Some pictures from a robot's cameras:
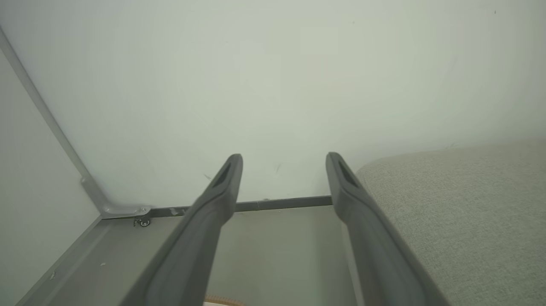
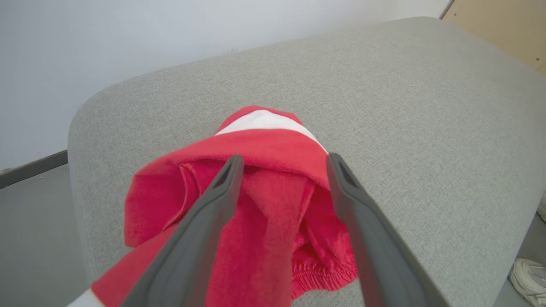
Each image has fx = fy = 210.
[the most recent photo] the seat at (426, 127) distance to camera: 26.4 cm
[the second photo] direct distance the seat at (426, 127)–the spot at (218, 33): 51.4 cm
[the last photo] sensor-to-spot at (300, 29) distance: 63.0 cm
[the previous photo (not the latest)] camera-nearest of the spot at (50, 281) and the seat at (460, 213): the seat at (460, 213)
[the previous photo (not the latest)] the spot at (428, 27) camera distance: 48.2 cm
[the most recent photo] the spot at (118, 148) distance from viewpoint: 22.5 cm
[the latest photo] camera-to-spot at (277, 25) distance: 58.9 cm
